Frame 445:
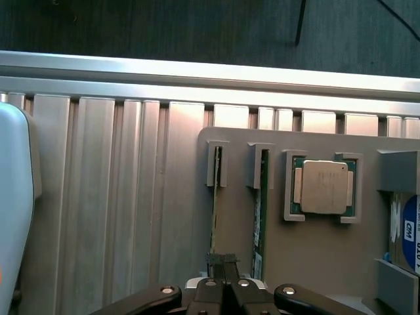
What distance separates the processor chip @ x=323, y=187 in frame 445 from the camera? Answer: 20.9 cm.
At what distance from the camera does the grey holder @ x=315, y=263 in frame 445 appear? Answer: 22.1 cm.
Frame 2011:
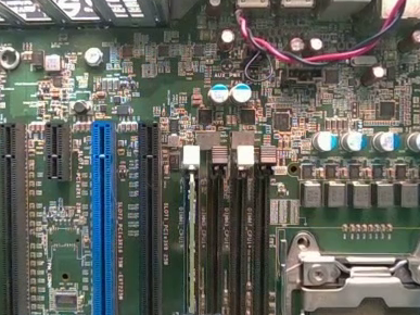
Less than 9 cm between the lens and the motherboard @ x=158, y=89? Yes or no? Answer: No.
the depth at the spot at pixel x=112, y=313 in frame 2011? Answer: 18.6 cm.
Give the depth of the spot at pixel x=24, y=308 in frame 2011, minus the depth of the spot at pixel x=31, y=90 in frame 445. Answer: -3.8 cm.
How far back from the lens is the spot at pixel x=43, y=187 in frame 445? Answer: 22.3 cm.
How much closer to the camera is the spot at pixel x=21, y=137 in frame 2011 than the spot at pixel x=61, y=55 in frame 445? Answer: 4.3 cm.
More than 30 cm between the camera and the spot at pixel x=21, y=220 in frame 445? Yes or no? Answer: No.
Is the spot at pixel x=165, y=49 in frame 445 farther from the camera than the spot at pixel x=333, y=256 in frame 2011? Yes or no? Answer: Yes.
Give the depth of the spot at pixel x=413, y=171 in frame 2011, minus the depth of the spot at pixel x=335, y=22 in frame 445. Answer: -93.0 cm.
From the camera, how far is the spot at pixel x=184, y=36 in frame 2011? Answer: 19.2 cm.
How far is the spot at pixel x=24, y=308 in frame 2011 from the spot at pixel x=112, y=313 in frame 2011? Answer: 4.1 cm.
